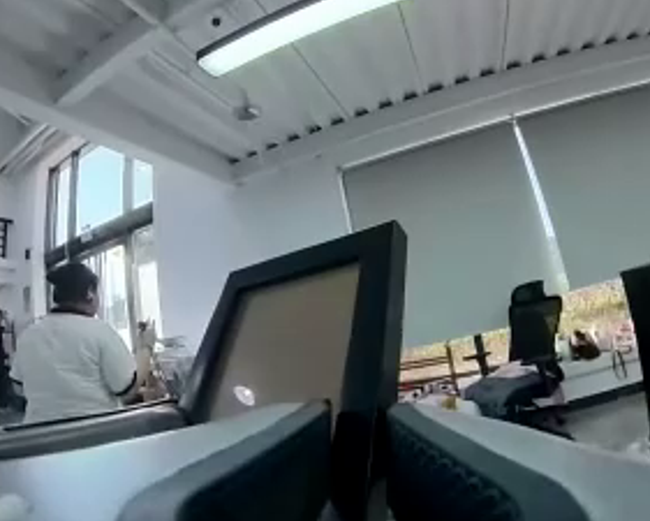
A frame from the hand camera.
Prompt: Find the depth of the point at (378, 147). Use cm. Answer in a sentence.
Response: The point at (378, 147) appears at a camera distance of 303.4cm.

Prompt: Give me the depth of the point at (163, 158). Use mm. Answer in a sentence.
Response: The estimated depth of the point at (163, 158) from the camera is 2660mm.

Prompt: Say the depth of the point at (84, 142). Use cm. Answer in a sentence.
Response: The distance from the camera to the point at (84, 142) is 533.1cm.

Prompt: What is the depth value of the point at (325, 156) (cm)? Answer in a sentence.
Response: The point at (325, 156) lies at roughly 322.5cm from the camera.

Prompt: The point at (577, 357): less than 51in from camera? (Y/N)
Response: N

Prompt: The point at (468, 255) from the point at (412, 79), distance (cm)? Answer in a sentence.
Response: From the point at (468, 255) to the point at (412, 79) it is 152.1cm.

